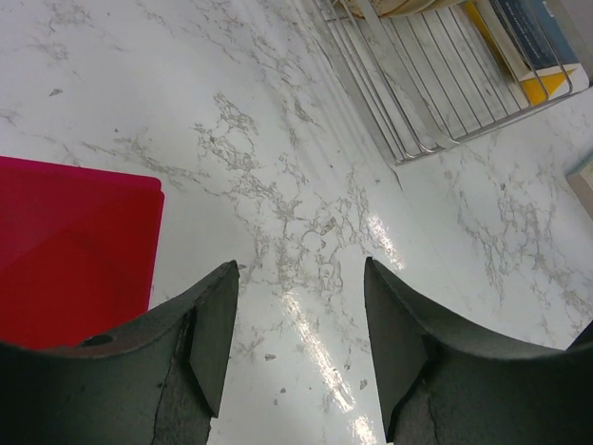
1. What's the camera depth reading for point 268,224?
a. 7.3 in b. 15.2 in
b.
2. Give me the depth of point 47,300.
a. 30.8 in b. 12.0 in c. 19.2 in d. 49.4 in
b.
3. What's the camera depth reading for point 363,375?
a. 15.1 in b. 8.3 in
a.
